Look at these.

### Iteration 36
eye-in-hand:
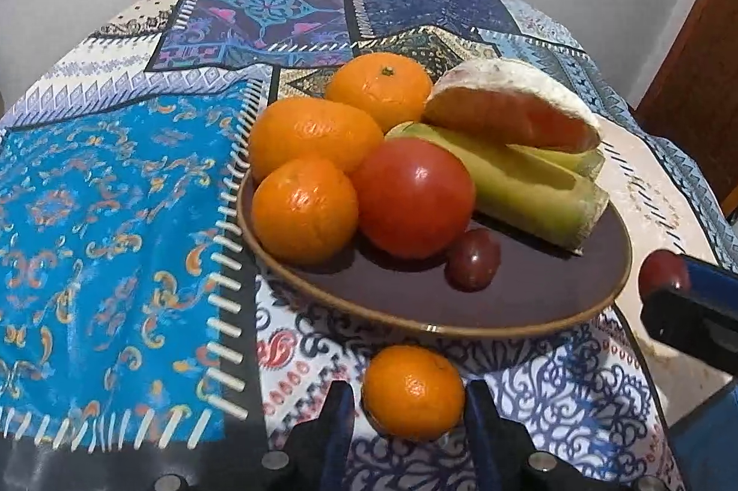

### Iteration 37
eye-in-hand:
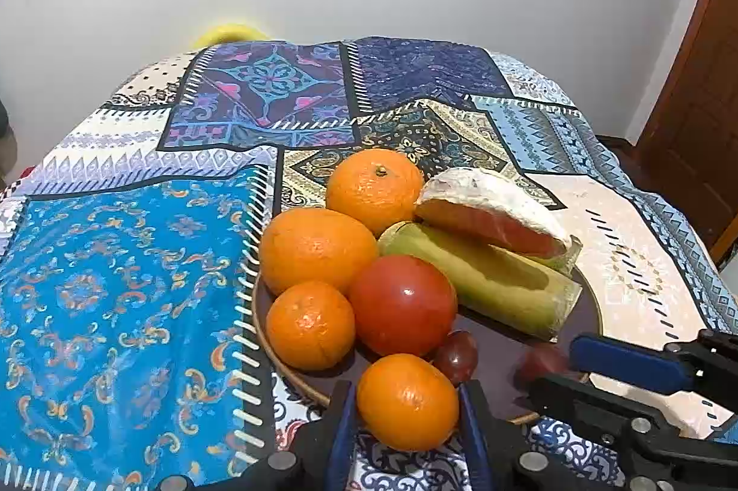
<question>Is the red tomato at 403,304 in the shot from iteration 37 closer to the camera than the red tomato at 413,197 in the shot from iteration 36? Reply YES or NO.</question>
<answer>NO</answer>
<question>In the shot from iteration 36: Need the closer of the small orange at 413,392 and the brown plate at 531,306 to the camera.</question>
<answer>The small orange</answer>
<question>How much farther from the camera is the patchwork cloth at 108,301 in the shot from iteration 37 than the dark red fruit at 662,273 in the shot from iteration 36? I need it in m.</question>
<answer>0.063m</answer>
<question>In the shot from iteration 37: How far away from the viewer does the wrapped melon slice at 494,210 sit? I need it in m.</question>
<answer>0.154m</answer>
